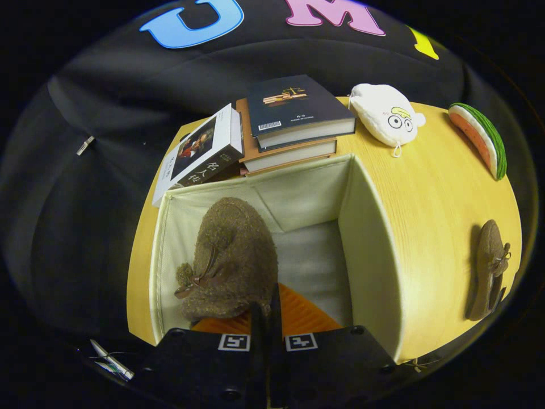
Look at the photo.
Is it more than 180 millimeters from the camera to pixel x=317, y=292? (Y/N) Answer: Y
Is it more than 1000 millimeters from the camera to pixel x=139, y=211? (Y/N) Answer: N
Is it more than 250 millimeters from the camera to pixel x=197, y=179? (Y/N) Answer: Y
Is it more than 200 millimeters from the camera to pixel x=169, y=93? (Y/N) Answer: Y
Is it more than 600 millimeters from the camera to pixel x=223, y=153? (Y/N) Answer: N
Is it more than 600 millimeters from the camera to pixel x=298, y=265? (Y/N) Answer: N
